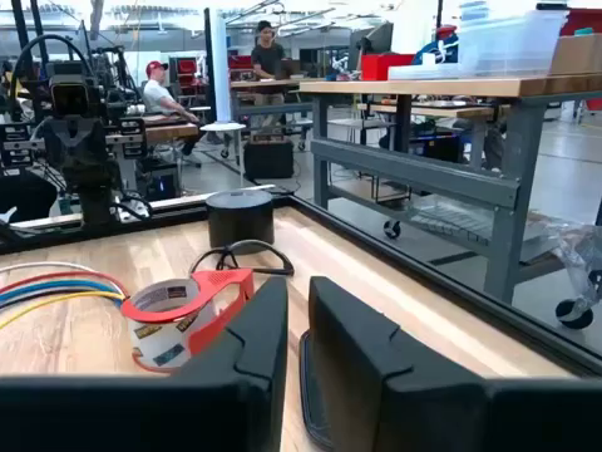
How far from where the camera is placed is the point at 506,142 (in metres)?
1.250

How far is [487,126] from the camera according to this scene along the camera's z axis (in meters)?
3.228

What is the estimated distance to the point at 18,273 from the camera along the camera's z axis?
0.550 m

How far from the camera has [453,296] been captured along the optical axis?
47.7cm

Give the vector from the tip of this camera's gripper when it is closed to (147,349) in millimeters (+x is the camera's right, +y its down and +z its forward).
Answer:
(-139, 94, 244)

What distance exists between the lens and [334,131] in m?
2.282

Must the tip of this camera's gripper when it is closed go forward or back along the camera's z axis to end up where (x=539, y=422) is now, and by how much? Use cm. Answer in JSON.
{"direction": "back", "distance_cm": 7.3}

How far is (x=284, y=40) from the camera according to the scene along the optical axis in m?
5.109

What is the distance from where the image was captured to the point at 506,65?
1.234m

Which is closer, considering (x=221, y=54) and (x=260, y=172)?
(x=221, y=54)

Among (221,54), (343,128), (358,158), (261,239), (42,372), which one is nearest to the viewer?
(42,372)

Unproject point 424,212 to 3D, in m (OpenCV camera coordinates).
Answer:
(0.503, -0.055, 1.725)

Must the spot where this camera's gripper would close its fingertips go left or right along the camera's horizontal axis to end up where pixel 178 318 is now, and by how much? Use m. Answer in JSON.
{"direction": "left", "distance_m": 0.106}

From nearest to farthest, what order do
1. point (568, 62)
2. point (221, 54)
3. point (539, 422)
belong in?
point (539, 422)
point (568, 62)
point (221, 54)

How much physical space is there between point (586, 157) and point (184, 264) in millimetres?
4777

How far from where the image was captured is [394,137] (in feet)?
7.561

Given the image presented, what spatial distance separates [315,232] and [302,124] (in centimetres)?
498.6

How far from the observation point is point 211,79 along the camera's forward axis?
10.921ft

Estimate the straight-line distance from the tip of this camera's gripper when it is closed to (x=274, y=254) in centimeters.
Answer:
49.3

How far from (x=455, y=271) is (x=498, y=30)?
1.346 meters

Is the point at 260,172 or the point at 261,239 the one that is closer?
the point at 261,239

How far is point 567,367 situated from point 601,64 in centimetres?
128.9

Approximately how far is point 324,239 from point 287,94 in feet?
15.920

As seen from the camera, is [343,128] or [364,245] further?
[343,128]

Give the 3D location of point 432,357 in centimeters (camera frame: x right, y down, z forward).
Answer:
(2.0, 2.1, 6.6)

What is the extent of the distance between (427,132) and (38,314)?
353.1 cm

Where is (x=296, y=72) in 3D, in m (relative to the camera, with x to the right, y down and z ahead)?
(-0.067, -1.978, 5.202)
